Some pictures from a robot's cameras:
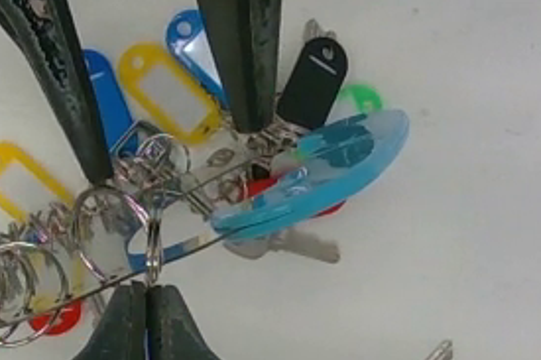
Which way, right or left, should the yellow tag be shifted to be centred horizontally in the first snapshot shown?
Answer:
right
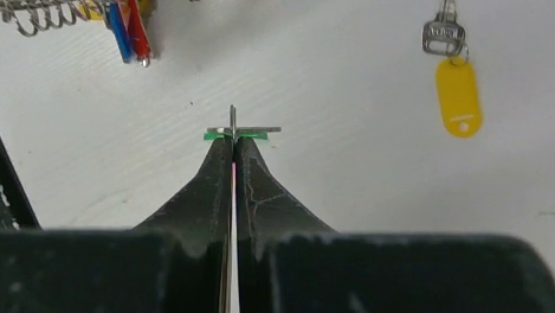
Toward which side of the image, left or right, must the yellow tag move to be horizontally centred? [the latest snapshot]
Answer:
left
